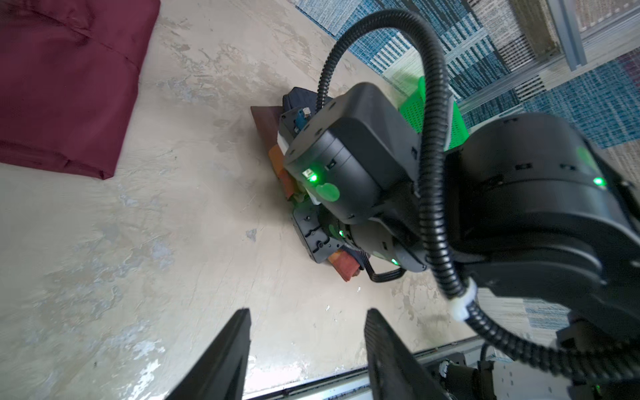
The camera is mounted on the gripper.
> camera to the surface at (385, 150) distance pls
Looking through the camera, the surface at (385, 150) is about 11.9 cm away.
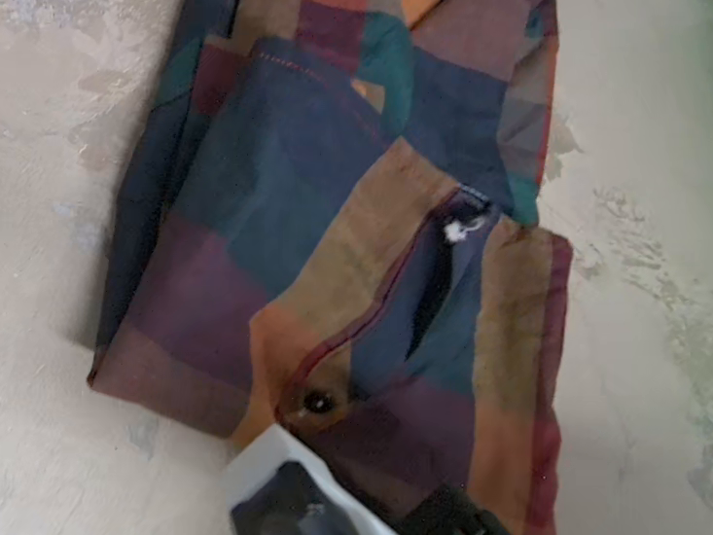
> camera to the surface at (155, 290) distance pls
Looking through the camera, the surface at (155, 290) is about 28.5 cm away.
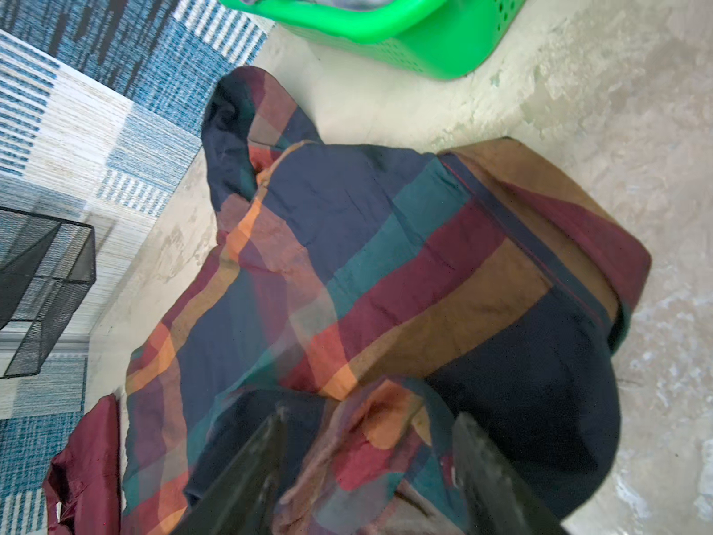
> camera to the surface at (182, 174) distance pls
Looking through the camera, the surface at (182, 174) is about 60.7 cm away.
